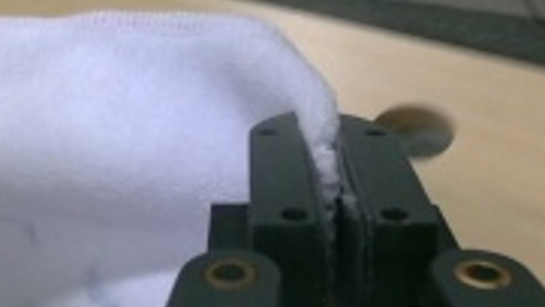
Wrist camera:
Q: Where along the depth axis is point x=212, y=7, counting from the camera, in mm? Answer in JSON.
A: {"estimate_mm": 527}
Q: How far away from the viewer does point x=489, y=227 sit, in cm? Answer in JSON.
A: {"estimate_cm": 32.8}
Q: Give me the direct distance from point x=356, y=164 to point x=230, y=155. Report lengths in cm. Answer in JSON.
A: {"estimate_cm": 4.1}
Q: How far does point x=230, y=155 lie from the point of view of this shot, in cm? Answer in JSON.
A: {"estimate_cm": 12.9}
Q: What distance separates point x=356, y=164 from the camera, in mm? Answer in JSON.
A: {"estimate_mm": 93}
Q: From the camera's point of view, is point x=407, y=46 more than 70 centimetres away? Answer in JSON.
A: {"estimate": false}
